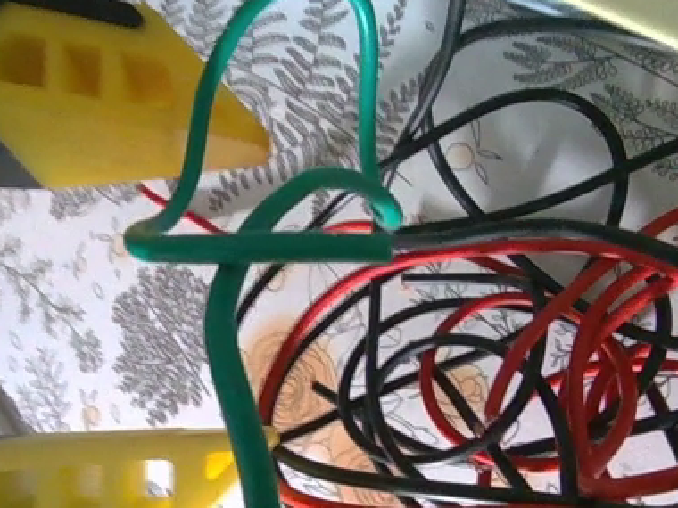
### So how far away from us is the surface at (82, 334) in this picture?
Around 0.284m

### If I'm looking through this camera, how far away is the surface at (477, 209)?
Around 0.197m

### depth of the surface at (322, 157)
Around 0.228m

